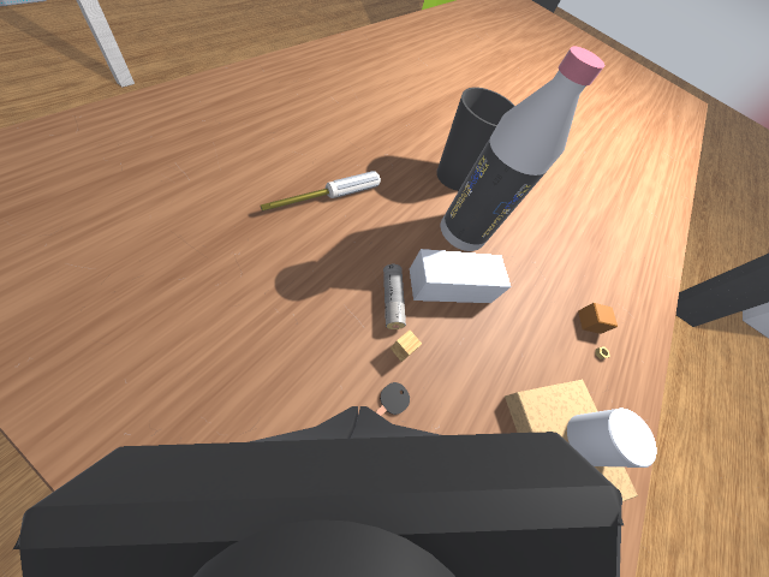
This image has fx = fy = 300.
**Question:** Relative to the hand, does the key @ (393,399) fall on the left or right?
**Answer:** Right

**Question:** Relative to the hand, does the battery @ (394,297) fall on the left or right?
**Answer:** Right

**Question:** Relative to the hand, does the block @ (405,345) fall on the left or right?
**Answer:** Right

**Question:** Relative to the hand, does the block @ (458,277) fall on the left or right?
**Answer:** Right

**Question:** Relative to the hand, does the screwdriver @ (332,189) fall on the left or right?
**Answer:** Left

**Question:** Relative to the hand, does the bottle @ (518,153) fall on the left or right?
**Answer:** Right

